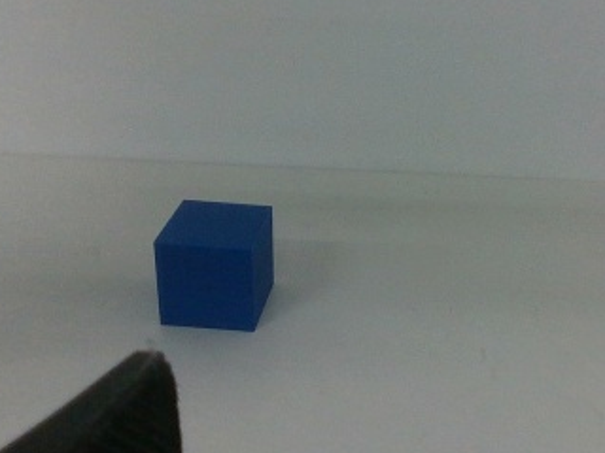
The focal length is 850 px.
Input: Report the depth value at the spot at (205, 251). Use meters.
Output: 0.438 meters.
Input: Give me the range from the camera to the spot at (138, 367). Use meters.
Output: 0.112 meters.
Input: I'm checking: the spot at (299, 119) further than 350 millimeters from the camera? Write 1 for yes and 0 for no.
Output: 1
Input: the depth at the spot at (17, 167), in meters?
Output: 0.650 meters.
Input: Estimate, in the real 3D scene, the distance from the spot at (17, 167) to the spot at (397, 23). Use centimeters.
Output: 29.7 centimeters.
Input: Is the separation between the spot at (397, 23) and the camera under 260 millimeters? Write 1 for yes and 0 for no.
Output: 0
